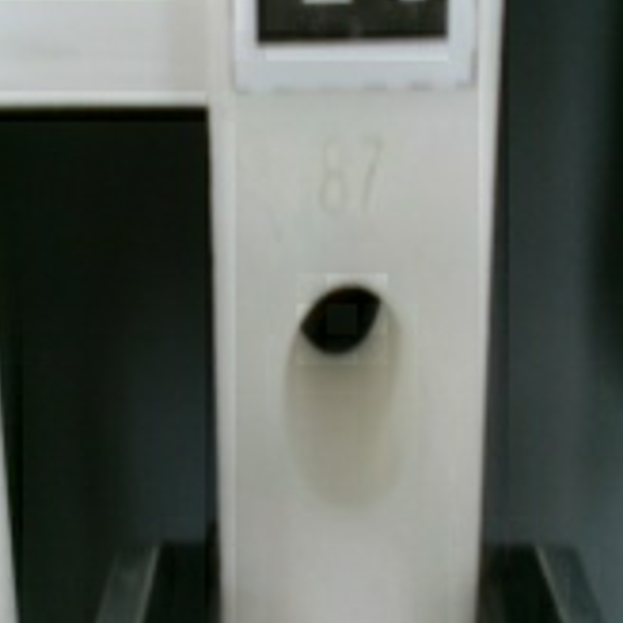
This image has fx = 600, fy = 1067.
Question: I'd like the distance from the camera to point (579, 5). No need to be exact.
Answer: 11 cm.

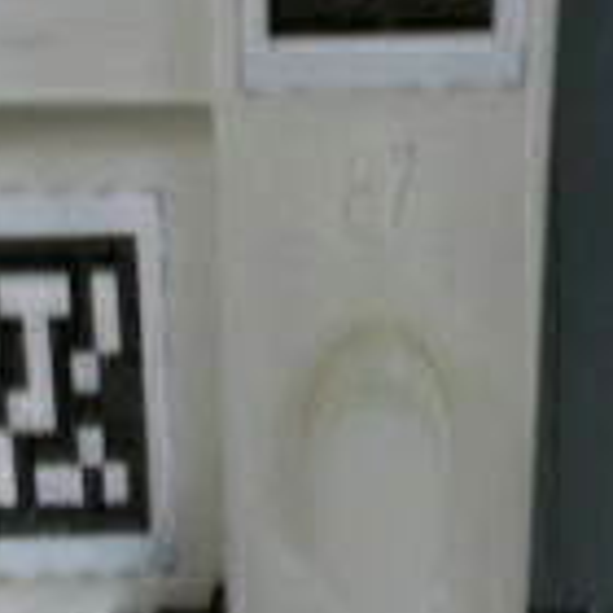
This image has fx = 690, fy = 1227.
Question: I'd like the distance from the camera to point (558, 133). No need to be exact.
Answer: 17 cm.

